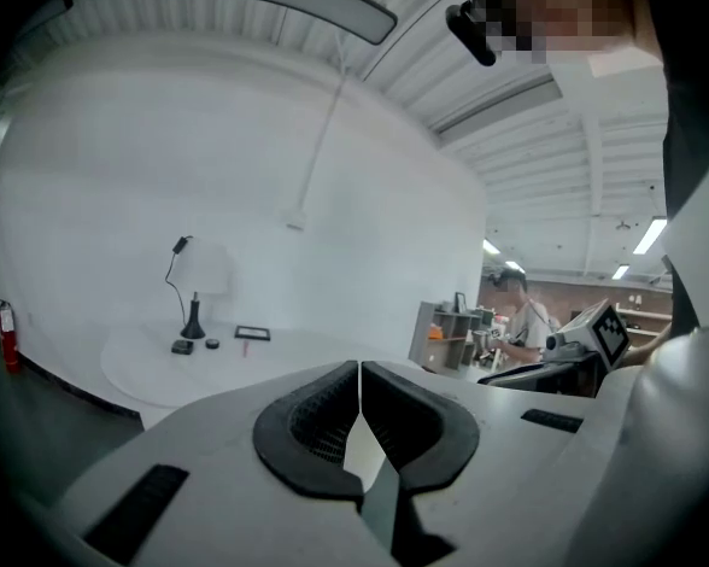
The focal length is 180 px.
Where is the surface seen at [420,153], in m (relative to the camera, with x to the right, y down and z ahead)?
(0.517, -1.009, 1.183)

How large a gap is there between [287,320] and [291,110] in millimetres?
1165

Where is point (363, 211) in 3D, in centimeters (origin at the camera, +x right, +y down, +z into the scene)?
(5.4, -42.2, 101.9)

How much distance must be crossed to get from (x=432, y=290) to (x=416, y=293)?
18.1 cm

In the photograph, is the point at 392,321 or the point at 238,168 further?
the point at 392,321

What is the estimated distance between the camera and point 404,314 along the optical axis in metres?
1.27

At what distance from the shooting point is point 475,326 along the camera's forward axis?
158.3cm

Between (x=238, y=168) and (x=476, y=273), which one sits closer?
(x=238, y=168)

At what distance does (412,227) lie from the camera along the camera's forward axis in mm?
1207

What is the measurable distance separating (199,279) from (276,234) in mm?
420

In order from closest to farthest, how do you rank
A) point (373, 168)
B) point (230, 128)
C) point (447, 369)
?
point (230, 128)
point (373, 168)
point (447, 369)

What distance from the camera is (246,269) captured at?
0.78 metres

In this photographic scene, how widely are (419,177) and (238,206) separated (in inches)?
47.63

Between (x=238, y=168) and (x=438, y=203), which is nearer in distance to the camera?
(x=238, y=168)

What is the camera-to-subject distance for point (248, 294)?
2.625 feet

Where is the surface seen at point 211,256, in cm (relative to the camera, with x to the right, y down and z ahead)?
(-49.8, -9.0, 53.4)

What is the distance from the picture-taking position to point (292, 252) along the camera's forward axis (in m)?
0.87

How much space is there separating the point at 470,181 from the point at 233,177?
2071 mm

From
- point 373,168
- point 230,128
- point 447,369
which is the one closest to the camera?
point 230,128

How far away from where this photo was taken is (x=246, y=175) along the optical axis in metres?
0.71

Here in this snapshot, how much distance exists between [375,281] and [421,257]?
43.3cm

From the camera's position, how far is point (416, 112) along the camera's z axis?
3.637ft

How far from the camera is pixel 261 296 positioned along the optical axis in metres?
0.83
